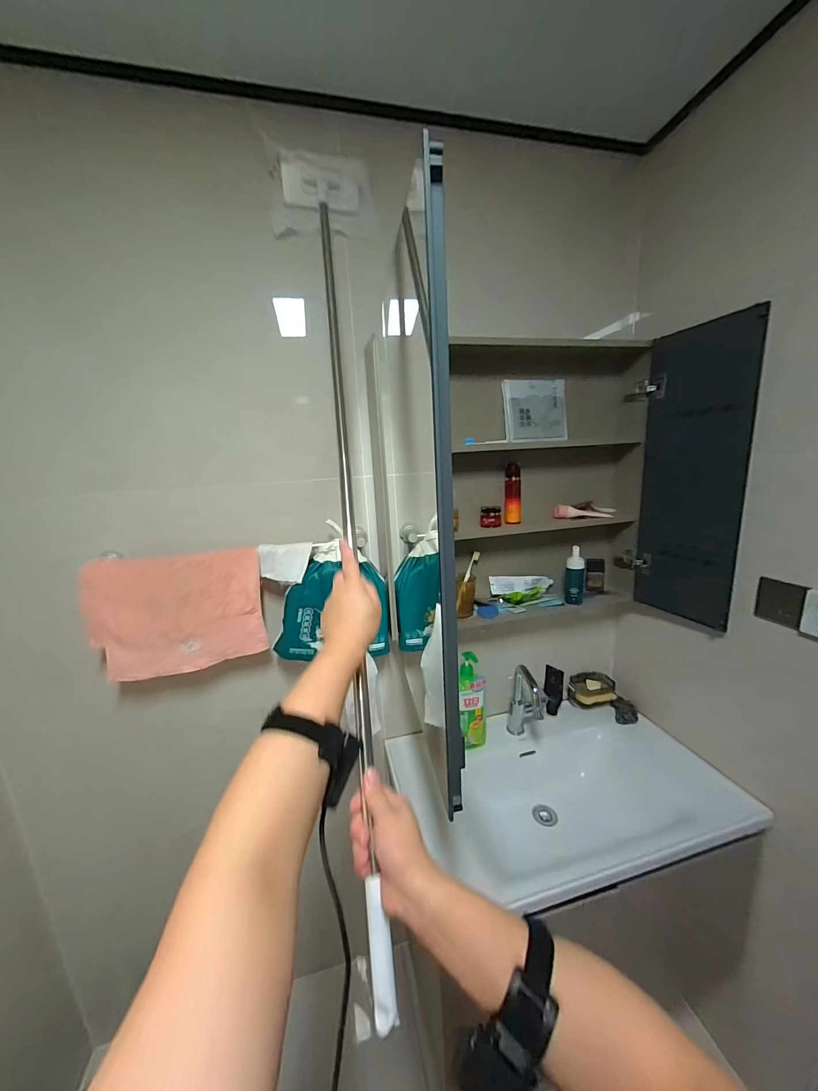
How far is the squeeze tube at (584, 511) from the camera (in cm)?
107.8
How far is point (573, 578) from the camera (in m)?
1.04
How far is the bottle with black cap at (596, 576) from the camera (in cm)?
116.5
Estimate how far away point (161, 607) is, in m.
0.83
